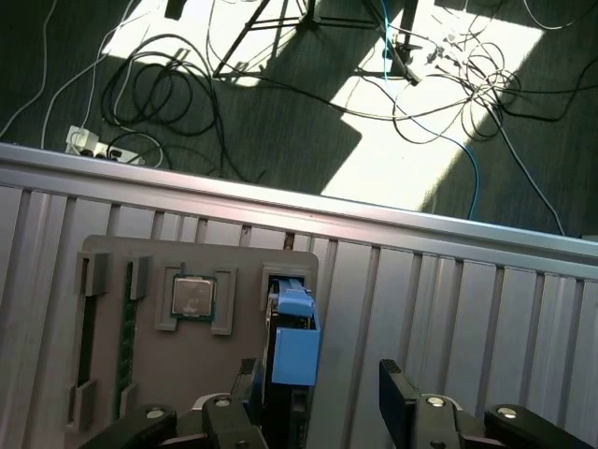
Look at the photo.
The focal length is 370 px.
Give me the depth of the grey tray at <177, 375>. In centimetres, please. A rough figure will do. 32
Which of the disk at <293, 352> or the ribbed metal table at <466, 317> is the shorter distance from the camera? disk
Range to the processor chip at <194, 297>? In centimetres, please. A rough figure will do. 31
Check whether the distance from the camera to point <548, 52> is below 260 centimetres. Yes
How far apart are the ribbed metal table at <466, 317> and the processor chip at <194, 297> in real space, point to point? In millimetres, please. 247
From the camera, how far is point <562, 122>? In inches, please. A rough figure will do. 48
